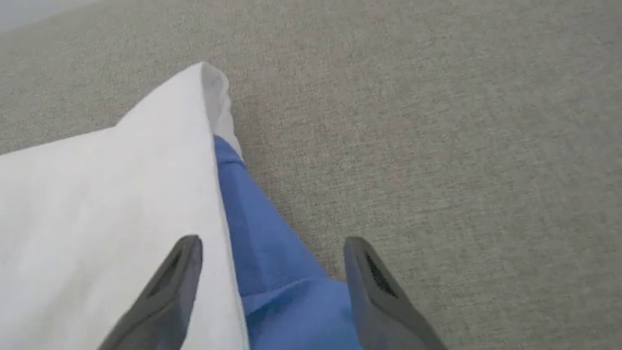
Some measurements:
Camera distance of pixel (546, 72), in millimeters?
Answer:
roughly 179 millimeters
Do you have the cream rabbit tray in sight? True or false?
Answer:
false
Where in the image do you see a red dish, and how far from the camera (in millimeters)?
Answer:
This photo doesn't show any red dish.
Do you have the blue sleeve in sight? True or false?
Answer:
true
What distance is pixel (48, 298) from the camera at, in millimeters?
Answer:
roughly 142 millimeters
